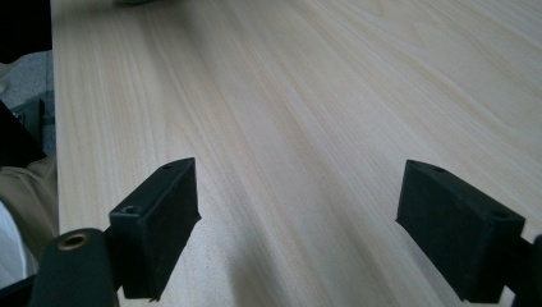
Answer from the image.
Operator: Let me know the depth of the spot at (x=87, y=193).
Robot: Around 5.9 in
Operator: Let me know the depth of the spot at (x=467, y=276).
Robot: Around 2.7 in
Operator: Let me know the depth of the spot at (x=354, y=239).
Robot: Around 4.8 in
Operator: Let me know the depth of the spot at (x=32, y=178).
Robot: Around 10.0 in
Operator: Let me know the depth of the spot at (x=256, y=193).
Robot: Around 5.5 in
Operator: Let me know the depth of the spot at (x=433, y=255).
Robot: Around 3.2 in
